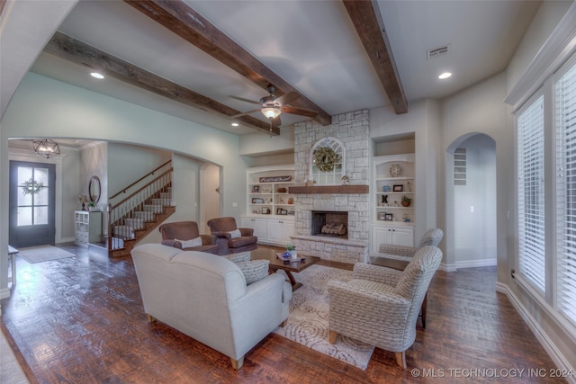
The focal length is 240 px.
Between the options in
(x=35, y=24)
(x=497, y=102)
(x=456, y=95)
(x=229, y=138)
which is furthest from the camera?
(x=229, y=138)

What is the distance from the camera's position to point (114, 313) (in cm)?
296

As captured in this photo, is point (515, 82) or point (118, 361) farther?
point (515, 82)

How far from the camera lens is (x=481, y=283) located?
3887 mm

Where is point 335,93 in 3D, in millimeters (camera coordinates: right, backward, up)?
(847, -4316, 1775)

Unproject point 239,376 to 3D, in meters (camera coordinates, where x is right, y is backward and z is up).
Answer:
(-0.39, -1.94, -1.49)

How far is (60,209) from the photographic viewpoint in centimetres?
745

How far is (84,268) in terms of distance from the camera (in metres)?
4.79

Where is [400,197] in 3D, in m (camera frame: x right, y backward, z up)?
(2.52, -5.36, -0.12)

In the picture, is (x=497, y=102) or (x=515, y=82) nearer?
(x=515, y=82)

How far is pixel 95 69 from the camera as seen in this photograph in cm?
308

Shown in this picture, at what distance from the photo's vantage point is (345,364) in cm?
206

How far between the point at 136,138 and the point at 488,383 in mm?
5906

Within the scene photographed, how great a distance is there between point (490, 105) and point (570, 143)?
2127 mm

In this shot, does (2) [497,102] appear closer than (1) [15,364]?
No

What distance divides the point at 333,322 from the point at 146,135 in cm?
482

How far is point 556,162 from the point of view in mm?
2180

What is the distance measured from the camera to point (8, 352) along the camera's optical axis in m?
2.22

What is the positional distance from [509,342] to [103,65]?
219 inches

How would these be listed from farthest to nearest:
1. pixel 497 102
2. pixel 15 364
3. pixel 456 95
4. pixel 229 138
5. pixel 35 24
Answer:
1. pixel 229 138
2. pixel 456 95
3. pixel 497 102
4. pixel 15 364
5. pixel 35 24

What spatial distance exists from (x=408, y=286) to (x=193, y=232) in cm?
428

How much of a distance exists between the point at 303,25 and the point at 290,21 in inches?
6.3

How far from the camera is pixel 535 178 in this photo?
2676 mm
